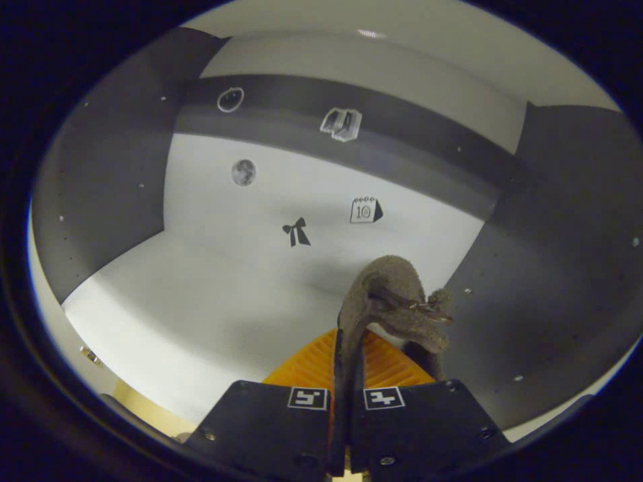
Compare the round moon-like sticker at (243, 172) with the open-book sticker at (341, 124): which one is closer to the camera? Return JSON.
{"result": "open-book sticker"}
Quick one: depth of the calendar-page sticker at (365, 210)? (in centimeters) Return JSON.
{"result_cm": 25.6}
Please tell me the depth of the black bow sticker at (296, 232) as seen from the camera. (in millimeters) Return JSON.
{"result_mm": 285}
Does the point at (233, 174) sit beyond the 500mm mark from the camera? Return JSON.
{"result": false}
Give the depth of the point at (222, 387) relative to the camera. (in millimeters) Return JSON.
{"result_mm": 139}
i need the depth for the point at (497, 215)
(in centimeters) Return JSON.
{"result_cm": 20.2}
